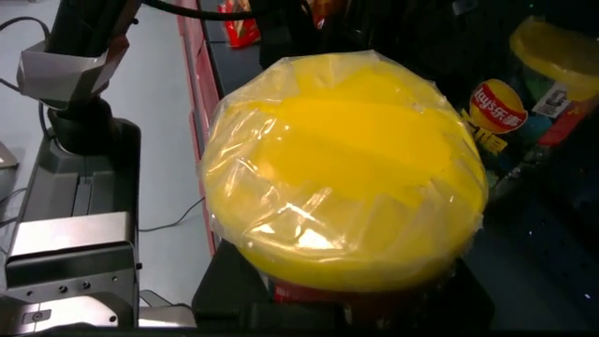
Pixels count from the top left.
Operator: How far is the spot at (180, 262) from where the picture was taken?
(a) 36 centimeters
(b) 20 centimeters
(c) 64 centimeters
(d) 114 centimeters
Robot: (d) 114 centimeters
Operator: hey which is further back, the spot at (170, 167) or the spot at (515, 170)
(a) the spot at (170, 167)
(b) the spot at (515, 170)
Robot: (a) the spot at (170, 167)
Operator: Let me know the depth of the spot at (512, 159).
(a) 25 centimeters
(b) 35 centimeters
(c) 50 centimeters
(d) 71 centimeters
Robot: (a) 25 centimeters
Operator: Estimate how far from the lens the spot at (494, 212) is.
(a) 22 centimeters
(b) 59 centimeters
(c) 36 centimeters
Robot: (c) 36 centimeters
